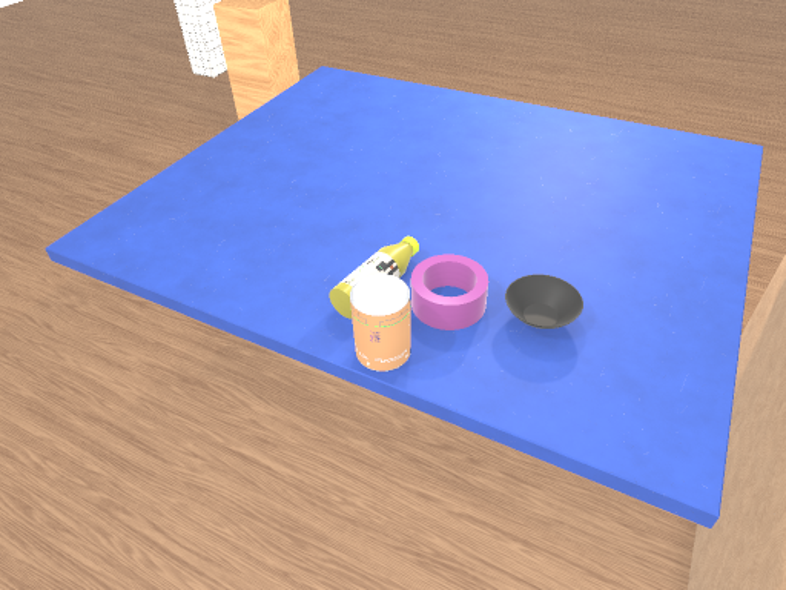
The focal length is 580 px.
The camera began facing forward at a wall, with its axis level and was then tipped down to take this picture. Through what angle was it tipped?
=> ~43°.
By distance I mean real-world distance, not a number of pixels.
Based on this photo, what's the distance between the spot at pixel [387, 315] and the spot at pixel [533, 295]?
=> ~25.9 centimetres.
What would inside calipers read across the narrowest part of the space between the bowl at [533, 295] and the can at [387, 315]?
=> ~14.0 centimetres.
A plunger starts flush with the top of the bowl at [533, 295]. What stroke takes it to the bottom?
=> ~3.1 centimetres.
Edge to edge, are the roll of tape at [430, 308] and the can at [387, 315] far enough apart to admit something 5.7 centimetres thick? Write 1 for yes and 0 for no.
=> 0
